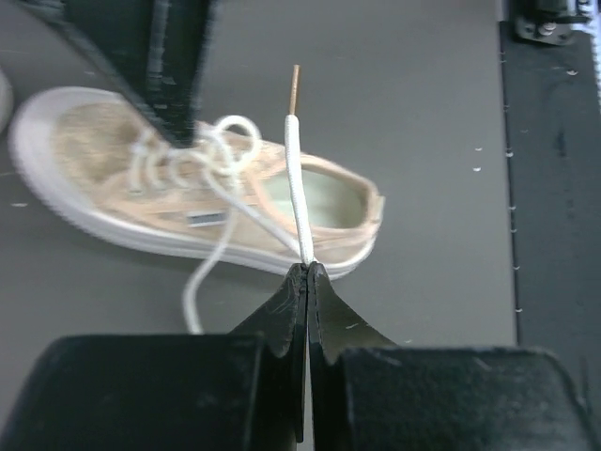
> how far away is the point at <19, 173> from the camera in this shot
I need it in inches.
10.3 in
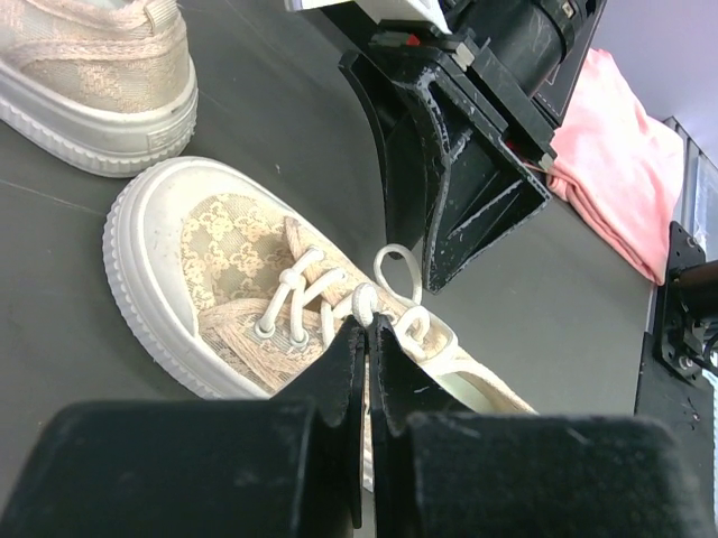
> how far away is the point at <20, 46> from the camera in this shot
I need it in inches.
6.7 in
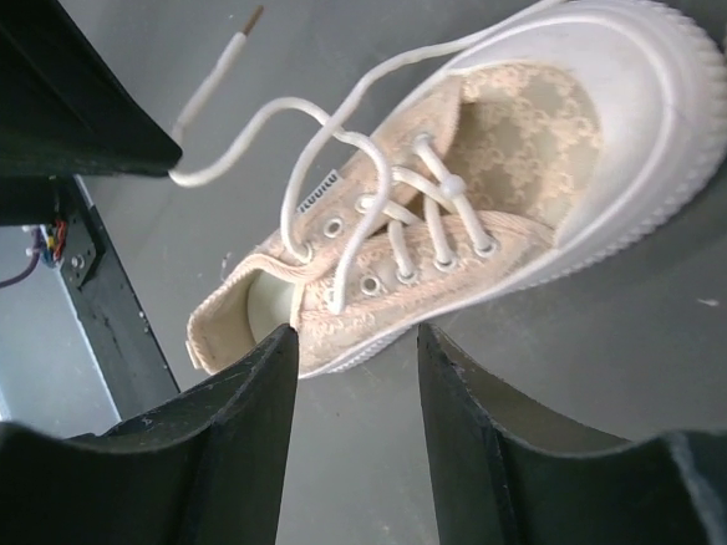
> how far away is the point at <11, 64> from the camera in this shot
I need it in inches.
6.4 in
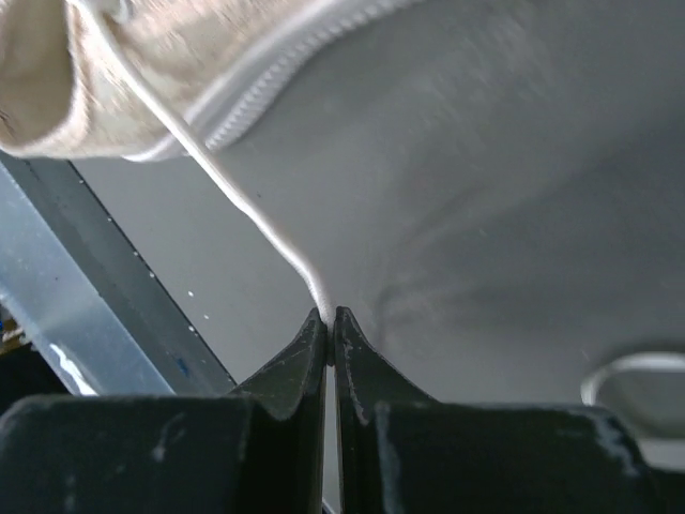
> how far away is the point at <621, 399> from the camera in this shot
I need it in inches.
6.0 in
